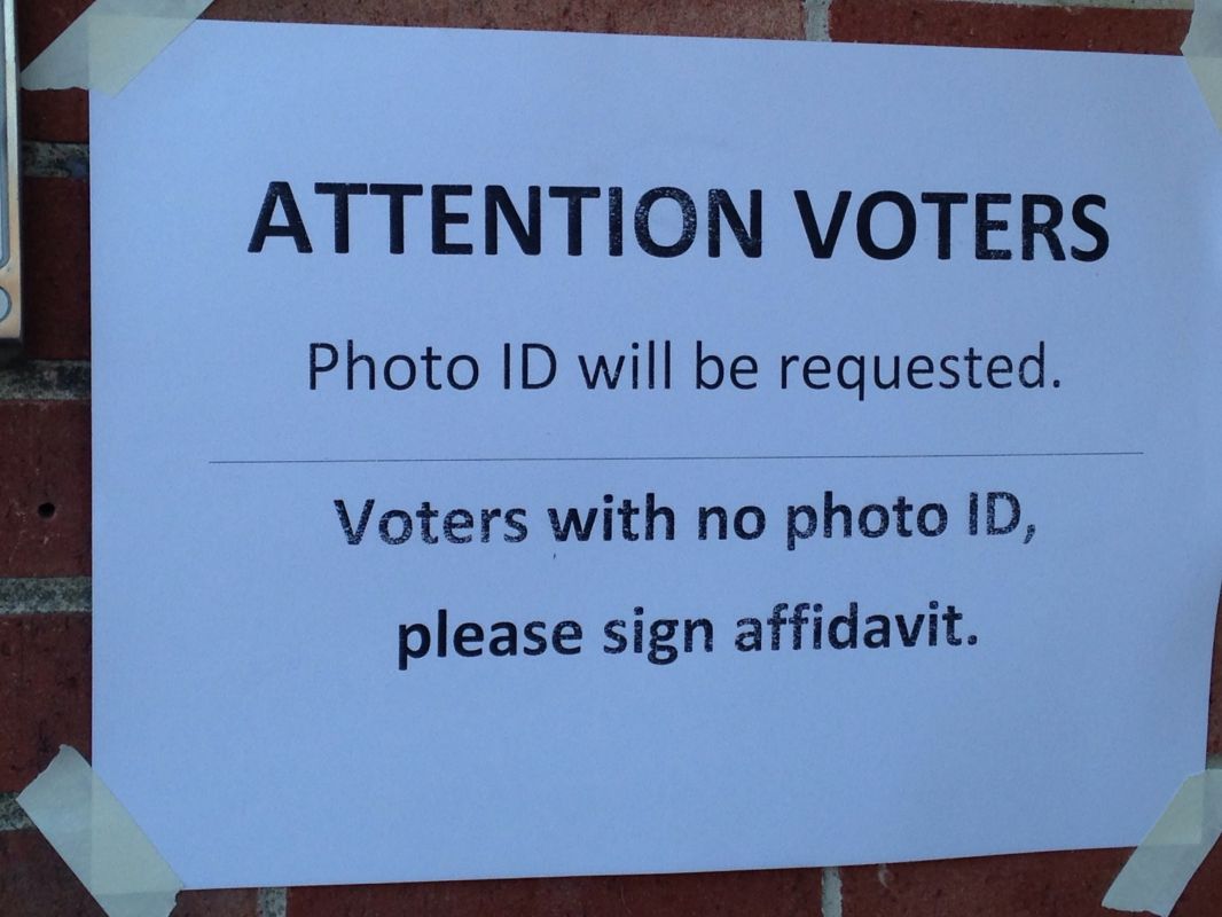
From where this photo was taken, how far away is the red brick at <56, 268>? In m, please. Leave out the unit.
0.516
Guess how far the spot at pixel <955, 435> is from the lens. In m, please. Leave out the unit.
0.543
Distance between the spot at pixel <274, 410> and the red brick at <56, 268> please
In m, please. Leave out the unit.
0.082
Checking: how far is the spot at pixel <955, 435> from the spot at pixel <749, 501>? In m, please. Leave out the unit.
0.073
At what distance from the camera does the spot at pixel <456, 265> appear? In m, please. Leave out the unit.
0.524
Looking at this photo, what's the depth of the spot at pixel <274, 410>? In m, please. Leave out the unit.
0.520
